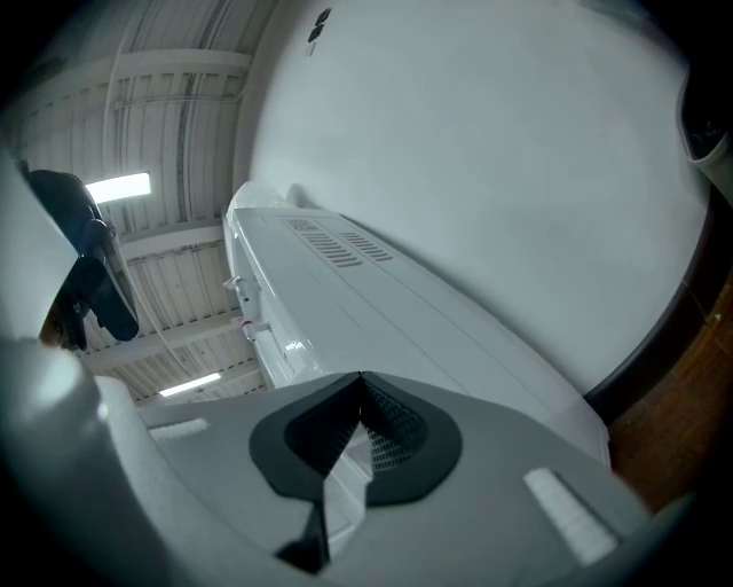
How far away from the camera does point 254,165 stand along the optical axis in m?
1.009

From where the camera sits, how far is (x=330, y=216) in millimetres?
424

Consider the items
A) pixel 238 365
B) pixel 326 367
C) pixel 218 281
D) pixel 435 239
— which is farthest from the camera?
pixel 238 365

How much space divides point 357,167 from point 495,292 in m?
0.417

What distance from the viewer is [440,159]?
0.846 ft

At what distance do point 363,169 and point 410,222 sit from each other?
0.194 m

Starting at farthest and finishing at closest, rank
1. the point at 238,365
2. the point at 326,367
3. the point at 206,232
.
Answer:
the point at 238,365, the point at 206,232, the point at 326,367

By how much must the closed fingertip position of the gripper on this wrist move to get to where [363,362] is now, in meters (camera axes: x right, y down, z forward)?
(0.007, 0.004, 0.021)

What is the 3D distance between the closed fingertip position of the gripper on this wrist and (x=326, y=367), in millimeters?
25

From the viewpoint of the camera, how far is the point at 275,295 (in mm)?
154

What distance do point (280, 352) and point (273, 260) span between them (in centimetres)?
22.6

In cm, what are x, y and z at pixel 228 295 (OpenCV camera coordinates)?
(-214.2, 10.7, 235.9)

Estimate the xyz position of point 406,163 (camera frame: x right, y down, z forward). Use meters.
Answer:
(0.086, -0.255, 0.305)

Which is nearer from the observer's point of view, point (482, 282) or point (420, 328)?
point (420, 328)

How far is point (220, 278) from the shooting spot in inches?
84.07

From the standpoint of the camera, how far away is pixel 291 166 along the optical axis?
627 mm

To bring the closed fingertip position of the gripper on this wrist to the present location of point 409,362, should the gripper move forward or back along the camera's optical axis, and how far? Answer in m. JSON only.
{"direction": "forward", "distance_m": 0.029}

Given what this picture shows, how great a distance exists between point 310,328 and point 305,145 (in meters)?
0.722

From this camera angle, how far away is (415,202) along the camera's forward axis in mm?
315

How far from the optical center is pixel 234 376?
2.992 m

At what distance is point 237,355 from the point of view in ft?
9.882

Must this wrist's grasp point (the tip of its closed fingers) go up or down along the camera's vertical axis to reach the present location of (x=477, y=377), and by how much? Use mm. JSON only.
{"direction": "down", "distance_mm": 31}

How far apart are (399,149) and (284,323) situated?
390mm

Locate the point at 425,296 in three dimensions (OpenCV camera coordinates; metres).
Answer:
(0.082, 0.010, 0.224)

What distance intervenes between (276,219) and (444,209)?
315 millimetres

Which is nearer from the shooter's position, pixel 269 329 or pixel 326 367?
pixel 326 367

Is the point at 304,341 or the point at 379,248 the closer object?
the point at 304,341
